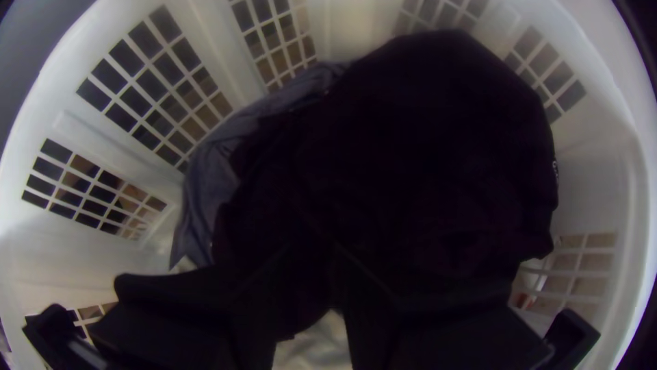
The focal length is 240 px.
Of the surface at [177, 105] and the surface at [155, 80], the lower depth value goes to the surface at [155, 80].
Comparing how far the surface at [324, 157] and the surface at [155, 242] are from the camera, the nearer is the surface at [324, 157].
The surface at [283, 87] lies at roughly 274 mm from the camera.
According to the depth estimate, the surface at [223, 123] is 258 mm from the camera.
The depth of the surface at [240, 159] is 219 mm.
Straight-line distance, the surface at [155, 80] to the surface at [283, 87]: 158 mm.
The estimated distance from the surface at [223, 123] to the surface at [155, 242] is 200 mm.
